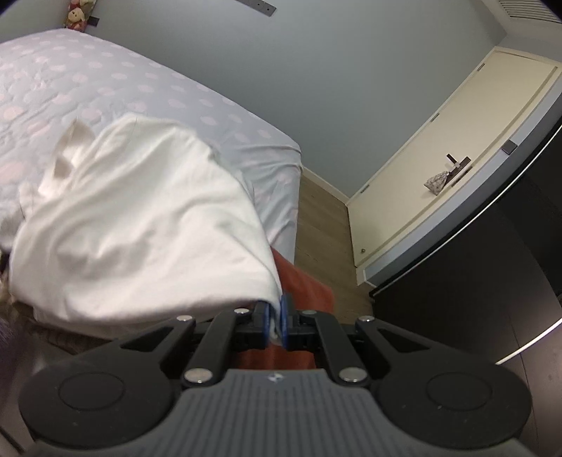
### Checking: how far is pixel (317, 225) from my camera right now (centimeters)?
Pixel (317, 225) sits about 209.4 cm away.

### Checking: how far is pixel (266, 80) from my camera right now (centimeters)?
Pixel (266, 80) sits about 181.0 cm away.

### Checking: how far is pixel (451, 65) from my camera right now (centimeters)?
Pixel (451, 65) sits about 150.7 cm away.

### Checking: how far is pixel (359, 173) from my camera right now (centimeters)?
Pixel (359, 173) sits about 240.5 cm away.

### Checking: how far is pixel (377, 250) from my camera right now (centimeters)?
Pixel (377, 250) sits about 191.7 cm away.

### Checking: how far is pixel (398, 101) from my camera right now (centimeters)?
Pixel (398, 101) sits about 185.3 cm away.

